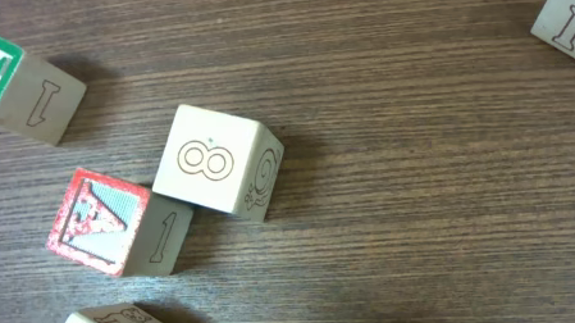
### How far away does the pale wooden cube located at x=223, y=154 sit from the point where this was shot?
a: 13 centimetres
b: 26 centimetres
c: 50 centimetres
a

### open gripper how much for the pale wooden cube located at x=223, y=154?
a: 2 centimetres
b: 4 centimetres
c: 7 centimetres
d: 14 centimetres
b

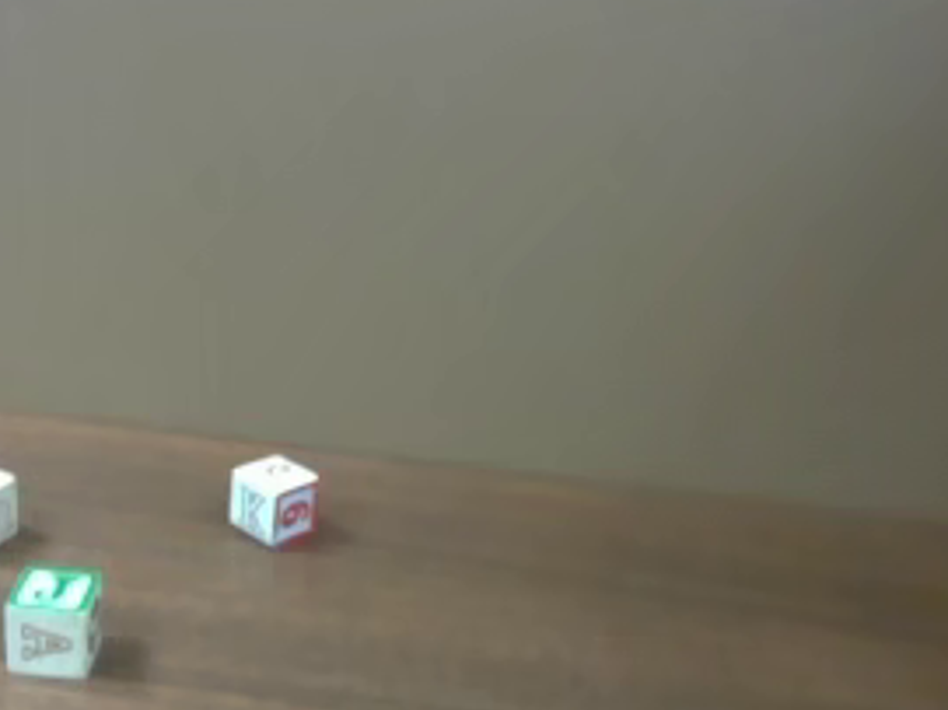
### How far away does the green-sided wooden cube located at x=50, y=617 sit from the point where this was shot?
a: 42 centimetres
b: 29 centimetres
a

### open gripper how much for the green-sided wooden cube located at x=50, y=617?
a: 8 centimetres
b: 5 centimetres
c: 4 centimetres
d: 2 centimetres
c

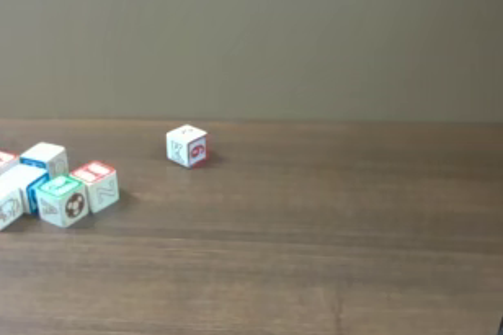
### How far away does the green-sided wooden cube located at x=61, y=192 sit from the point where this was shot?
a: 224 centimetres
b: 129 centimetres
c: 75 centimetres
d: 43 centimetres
d

